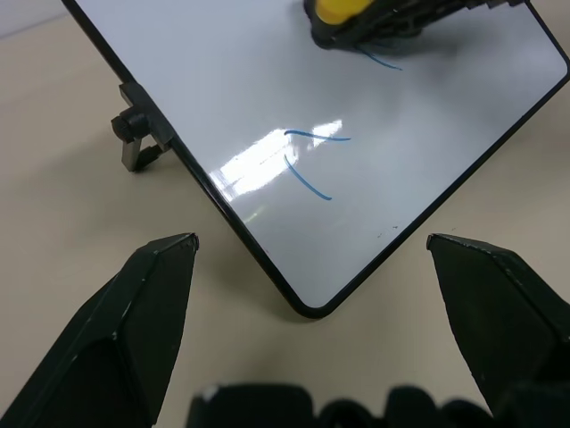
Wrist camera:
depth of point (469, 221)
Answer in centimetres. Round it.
Somewhere near 20 centimetres.

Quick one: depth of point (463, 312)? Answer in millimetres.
86 millimetres.

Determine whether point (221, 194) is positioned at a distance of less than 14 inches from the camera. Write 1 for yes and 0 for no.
1

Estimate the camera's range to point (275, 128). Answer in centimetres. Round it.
18 centimetres from the camera.

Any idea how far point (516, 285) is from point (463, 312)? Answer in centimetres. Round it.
Somewhere around 2 centimetres.

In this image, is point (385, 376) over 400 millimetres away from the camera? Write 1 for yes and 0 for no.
0

